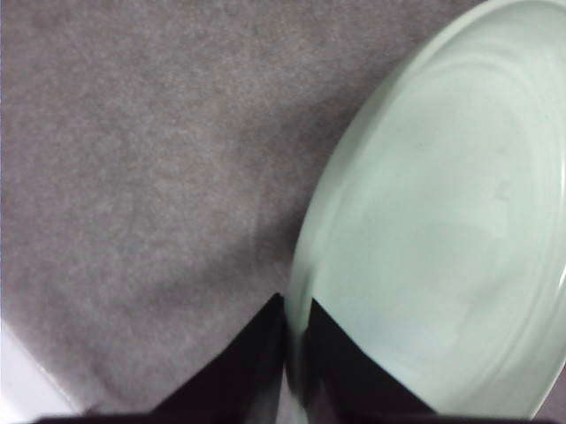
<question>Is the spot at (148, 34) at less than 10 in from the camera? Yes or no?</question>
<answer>Yes.</answer>
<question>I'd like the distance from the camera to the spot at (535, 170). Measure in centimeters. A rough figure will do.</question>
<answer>Approx. 17 cm.</answer>
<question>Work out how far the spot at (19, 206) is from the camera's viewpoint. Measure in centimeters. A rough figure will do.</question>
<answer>Approx. 16 cm.</answer>
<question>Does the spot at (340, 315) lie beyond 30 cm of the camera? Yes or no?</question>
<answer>No.</answer>
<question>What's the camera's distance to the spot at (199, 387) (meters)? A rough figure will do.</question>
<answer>Approx. 0.07 m.</answer>
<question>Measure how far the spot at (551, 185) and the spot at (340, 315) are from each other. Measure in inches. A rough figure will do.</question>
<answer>Approx. 5 in.</answer>
